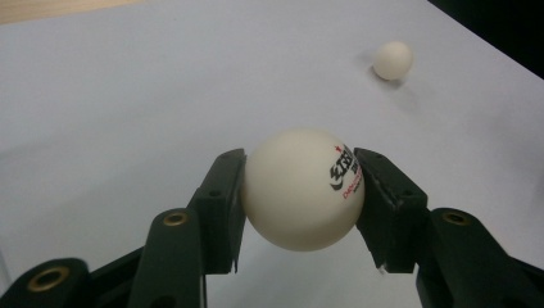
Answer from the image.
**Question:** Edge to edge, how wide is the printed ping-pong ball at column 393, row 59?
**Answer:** 3.6 centimeters.

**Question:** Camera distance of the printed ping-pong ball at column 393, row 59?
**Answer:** 28.1 centimeters.

